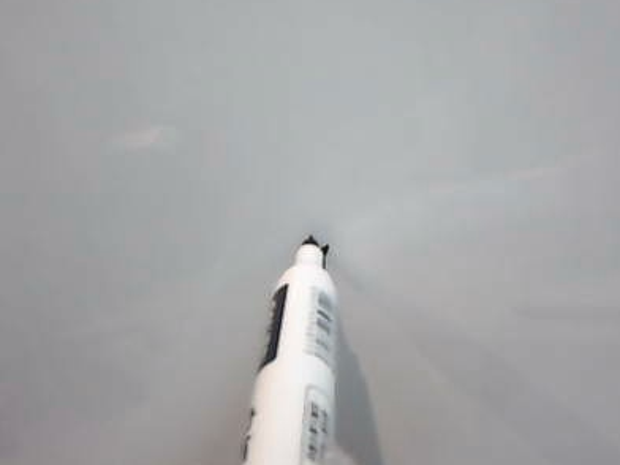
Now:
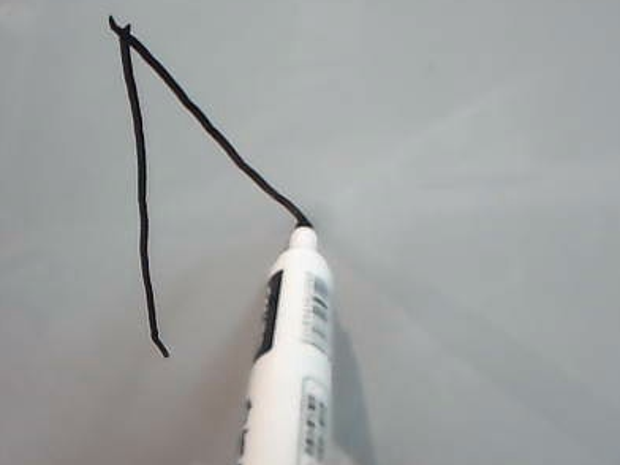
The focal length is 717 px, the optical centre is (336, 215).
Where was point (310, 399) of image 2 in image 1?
moved
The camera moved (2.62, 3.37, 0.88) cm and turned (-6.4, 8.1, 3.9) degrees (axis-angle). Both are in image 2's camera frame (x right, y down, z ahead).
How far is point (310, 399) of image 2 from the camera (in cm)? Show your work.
Match in image 1: it moved, so can't triangulate
Depth by eye ≈ 11.7 cm
